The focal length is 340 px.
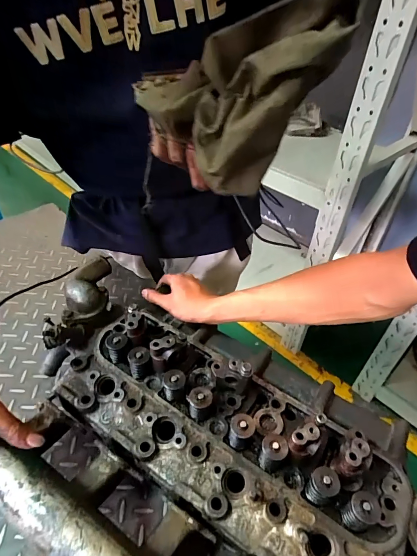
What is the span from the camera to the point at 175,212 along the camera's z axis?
629 millimetres

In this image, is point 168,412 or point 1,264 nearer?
point 168,412

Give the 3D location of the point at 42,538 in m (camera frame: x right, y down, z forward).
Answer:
(-0.158, 0.249, 0.323)

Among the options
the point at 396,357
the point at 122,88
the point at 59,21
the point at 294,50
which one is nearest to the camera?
the point at 294,50

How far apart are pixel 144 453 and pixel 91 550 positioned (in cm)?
11.6

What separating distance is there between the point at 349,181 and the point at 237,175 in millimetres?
860

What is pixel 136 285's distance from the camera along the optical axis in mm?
755

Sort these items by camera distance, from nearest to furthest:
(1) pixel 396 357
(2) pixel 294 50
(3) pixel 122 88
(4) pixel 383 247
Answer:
(2) pixel 294 50 < (3) pixel 122 88 < (1) pixel 396 357 < (4) pixel 383 247

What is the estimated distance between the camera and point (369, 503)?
1.156 feet

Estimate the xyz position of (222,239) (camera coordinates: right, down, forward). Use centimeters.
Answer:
(2.9, -8.0, 70.7)

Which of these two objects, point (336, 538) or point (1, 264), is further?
point (1, 264)

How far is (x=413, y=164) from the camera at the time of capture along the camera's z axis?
4.429 ft

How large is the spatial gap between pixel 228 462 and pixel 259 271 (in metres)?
1.361

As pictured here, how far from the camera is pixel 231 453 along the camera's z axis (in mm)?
418

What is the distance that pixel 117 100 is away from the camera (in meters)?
0.473

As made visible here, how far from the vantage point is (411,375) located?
1.287 m

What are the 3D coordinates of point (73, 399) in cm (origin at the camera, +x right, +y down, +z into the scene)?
(-18.6, 16.8, 47.0)

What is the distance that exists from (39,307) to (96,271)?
20.2cm

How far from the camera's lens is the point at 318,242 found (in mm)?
1154

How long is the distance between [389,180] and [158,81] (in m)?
1.302

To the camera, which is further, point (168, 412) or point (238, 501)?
point (168, 412)

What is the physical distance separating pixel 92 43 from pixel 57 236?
21.47 inches

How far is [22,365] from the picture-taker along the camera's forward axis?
0.590 metres
